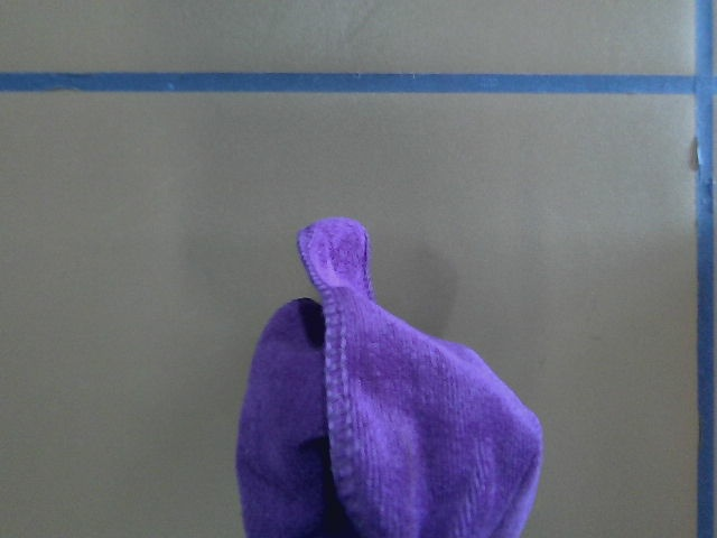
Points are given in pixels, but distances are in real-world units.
- Euclidean distance point (536, 348) to point (576, 295): 3.7 centimetres.
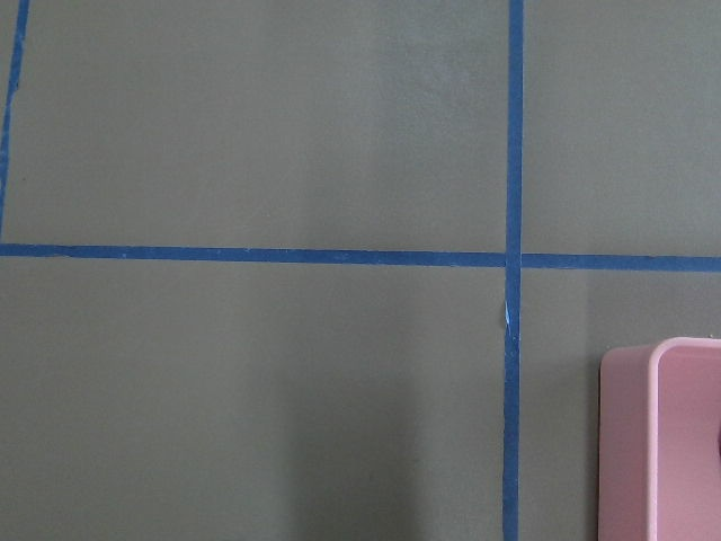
- Euclidean distance point (642, 507) to point (665, 64): 29.3 centimetres.
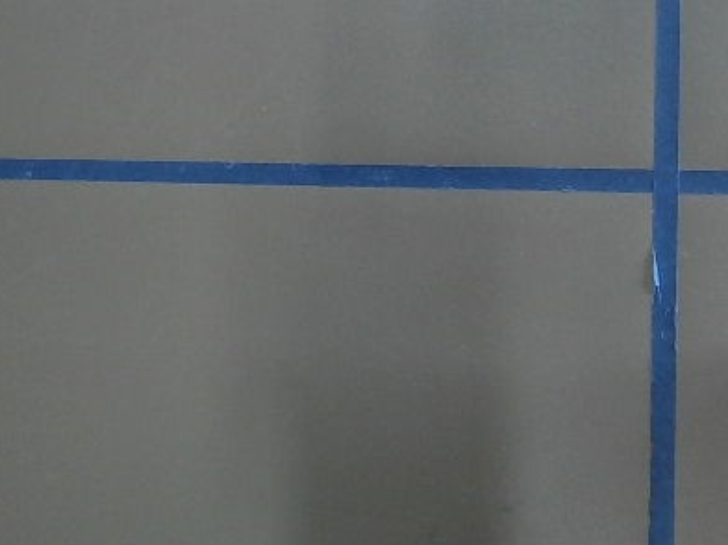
- Euclidean distance point (541, 503) to point (384, 12): 22.4 centimetres.
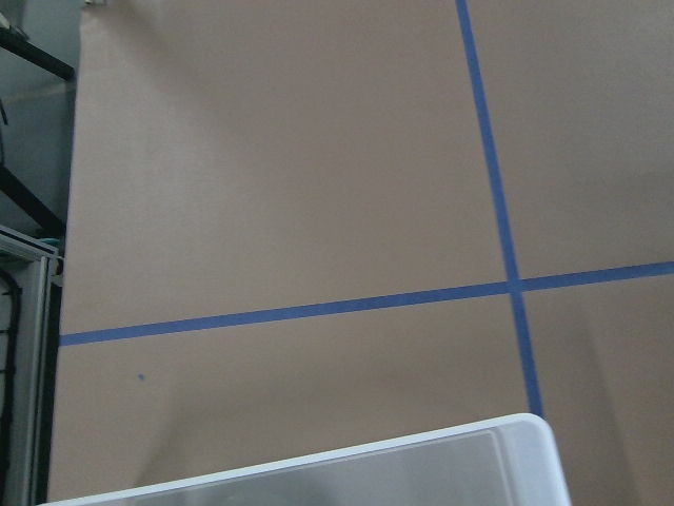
- Euclidean distance point (495, 142) to point (265, 482): 34.2 centimetres.
